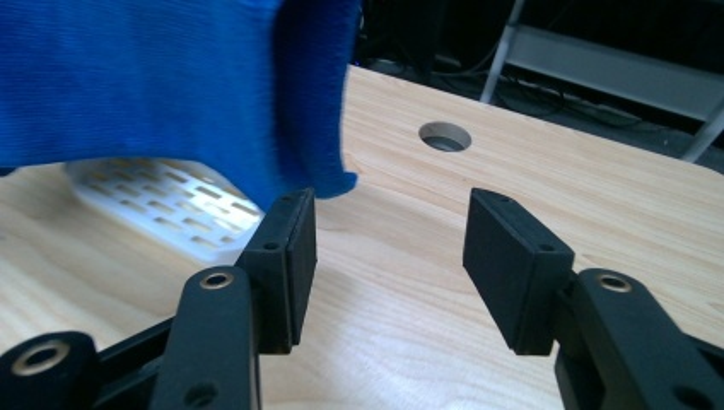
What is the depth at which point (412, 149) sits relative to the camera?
1.092ft

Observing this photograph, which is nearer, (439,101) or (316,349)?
(316,349)

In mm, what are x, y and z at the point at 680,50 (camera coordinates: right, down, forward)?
(1265, -612, 1462)

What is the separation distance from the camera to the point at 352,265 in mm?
237

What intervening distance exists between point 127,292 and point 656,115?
206.8 cm

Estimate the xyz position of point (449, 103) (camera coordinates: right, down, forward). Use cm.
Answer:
(9.5, -10.9, 39.7)

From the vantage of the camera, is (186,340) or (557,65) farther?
(557,65)

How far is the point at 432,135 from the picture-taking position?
1.218 ft

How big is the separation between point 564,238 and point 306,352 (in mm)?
197

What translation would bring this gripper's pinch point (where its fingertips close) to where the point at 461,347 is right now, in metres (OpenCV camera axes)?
(0.046, 0.072, 0.091)

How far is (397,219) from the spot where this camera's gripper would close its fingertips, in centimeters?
15.7

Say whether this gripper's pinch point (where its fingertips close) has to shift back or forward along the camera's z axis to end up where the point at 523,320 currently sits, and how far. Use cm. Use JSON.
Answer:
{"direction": "back", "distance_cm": 3.4}

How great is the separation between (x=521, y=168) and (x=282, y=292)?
29.8 cm

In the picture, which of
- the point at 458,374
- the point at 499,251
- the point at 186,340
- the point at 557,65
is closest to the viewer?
the point at 186,340

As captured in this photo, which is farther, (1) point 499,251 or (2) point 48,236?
(2) point 48,236

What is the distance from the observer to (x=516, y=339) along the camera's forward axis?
8.1cm

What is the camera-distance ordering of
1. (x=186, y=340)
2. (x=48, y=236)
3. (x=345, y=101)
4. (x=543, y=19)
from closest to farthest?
(x=186, y=340)
(x=48, y=236)
(x=345, y=101)
(x=543, y=19)

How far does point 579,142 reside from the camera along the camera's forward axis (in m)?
0.36

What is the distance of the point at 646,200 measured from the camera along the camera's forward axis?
0.31 metres

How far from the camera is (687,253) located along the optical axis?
26.6 centimetres

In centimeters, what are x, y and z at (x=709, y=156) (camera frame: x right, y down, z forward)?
(147.2, -20.4, 156.0)

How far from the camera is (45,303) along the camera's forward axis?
0.21 meters

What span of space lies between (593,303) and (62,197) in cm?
32.3

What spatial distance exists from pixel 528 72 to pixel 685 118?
0.68 meters

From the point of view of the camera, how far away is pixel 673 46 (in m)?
1.47

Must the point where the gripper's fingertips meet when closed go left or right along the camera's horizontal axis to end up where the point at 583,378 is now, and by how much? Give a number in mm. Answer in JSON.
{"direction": "right", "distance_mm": 31}

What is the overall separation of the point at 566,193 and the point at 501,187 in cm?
5.4
